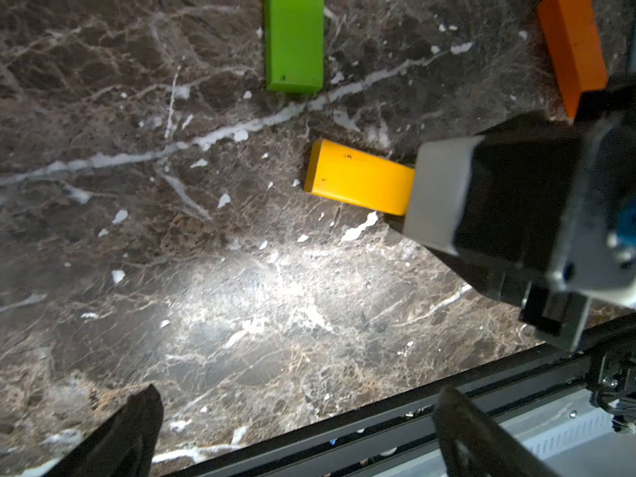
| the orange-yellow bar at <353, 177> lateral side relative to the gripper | Right |
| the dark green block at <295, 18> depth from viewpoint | 5.7 in |
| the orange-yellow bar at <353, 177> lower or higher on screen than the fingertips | Higher |
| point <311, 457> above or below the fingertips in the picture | Below |
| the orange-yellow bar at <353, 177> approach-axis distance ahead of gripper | 4.0 in |
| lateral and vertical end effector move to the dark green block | 0.1 in right, then 4.7 in up |
